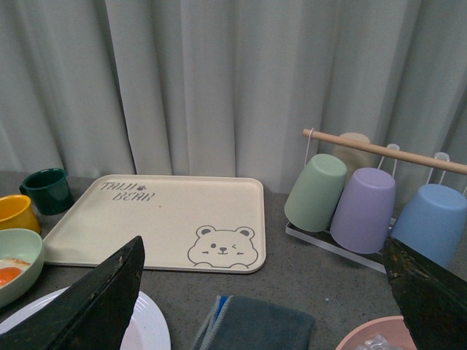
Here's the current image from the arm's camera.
[request] Distance of the grey blue-edged cloth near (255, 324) from the lens, in mm? A rough figure will do. Use a full sentence.
[reply] Measured from the camera, the grey blue-edged cloth is 356 millimeters away.
[request] wrist view, how much up or down to line the jaws with the grey blue-edged cloth, in mm? A rough figure will do. Use a full sentence.
[reply] From the hand camera's perspective, the grey blue-edged cloth is offset from the gripper centerline by 264 millimeters down.
